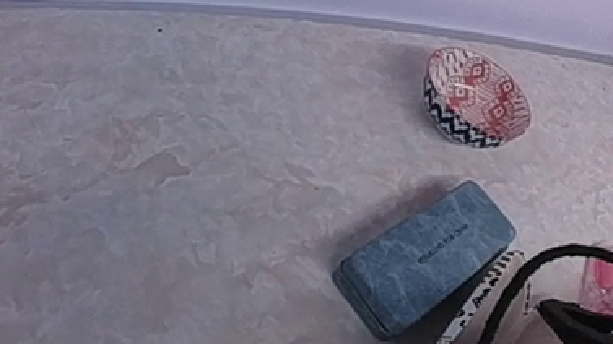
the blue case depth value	16 inches
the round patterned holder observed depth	22 inches
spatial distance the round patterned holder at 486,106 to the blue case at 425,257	9 inches
